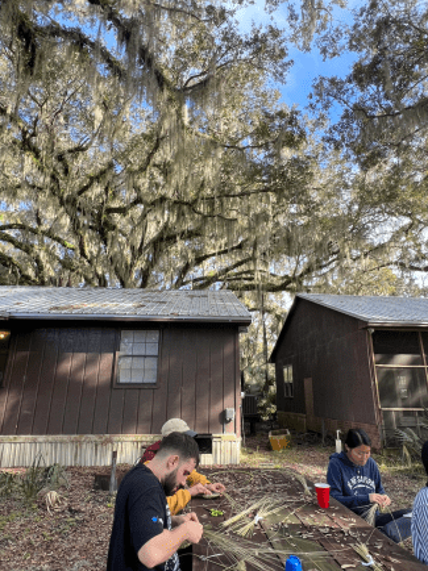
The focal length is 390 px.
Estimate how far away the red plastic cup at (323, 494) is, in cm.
309.8
